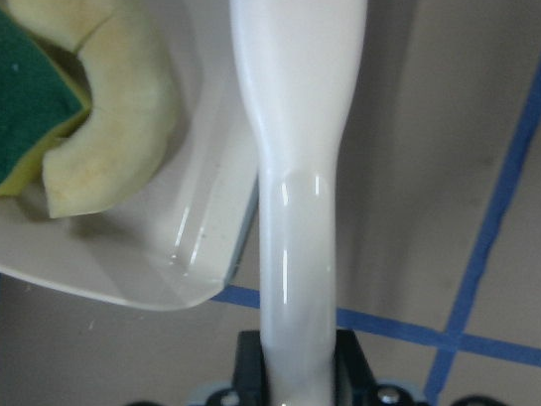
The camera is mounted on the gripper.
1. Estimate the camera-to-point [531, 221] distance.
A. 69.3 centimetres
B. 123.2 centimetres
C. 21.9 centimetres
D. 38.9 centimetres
C
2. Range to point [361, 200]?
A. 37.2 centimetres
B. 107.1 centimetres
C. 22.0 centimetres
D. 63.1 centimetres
C
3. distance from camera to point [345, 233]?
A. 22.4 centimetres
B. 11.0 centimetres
A
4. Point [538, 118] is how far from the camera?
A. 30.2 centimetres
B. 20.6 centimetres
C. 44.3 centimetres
B
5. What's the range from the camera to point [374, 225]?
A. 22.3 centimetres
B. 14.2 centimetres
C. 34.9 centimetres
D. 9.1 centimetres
A
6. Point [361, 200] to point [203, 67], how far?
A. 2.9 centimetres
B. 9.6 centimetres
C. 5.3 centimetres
B
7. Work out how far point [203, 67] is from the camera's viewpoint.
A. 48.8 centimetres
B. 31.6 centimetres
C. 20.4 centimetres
C
